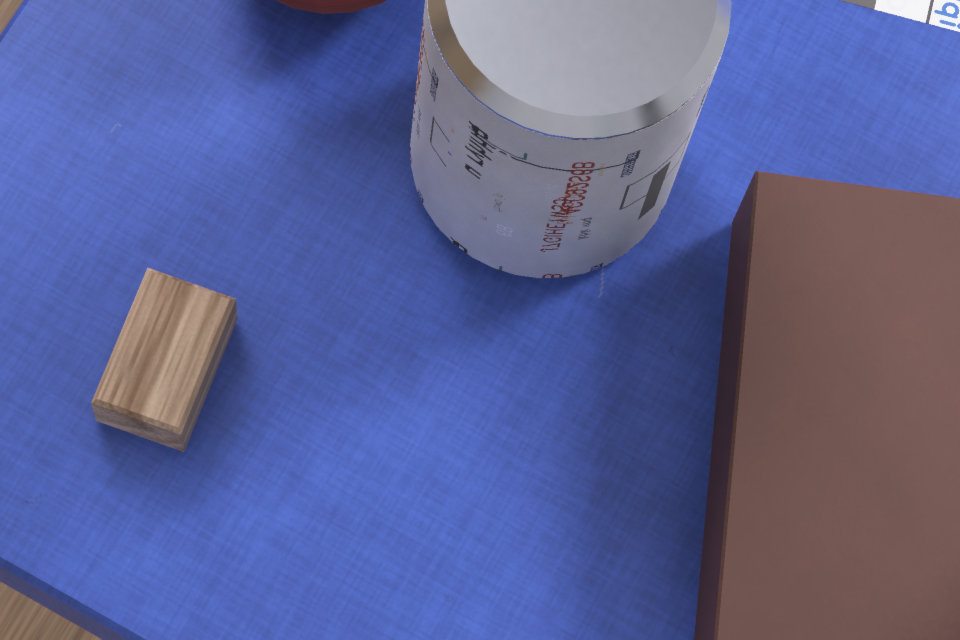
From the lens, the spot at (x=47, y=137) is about seventy-one centimetres away.
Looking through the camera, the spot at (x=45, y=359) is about sixty-nine centimetres away.
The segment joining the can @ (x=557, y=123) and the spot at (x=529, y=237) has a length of seven centimetres.
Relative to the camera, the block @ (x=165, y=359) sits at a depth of sixty-seven centimetres.
